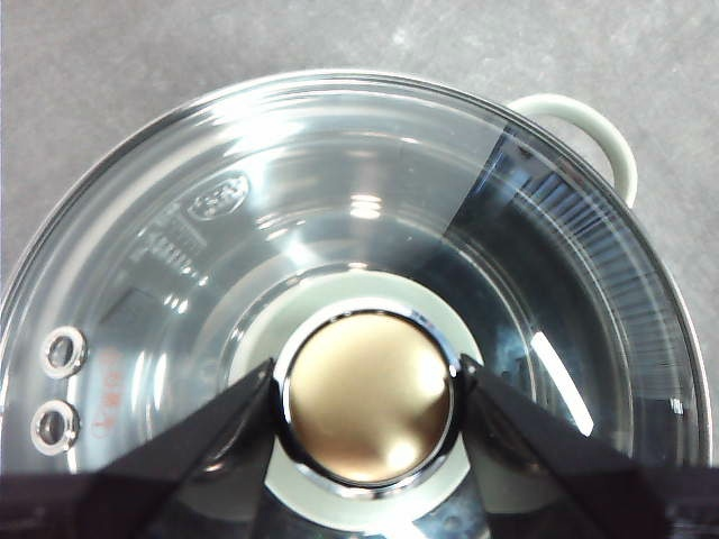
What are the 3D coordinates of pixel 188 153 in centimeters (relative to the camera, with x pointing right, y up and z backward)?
(-6.8, 4.4, -19.4)

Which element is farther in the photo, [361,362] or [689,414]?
[689,414]

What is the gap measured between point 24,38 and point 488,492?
16.25 inches

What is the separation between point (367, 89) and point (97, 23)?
0.264 metres

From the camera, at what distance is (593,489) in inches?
3.42

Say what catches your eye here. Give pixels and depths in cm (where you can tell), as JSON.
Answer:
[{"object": "clear lid", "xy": [338, 202]}, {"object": "knob", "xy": [370, 398], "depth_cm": 12.9}]

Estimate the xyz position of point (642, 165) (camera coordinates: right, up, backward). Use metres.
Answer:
(0.191, 0.073, -0.358)

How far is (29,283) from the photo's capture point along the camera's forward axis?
17.5cm

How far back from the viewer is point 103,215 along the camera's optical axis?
0.609ft

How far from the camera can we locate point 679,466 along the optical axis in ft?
0.258

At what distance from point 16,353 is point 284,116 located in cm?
12.7

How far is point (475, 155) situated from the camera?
0.212 meters

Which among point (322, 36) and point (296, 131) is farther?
point (322, 36)

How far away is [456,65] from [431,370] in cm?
29.3

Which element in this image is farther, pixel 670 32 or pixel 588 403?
pixel 670 32

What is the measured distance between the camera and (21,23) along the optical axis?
0.357 metres

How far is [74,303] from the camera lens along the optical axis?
18.2cm

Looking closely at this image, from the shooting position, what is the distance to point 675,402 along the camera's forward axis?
188mm
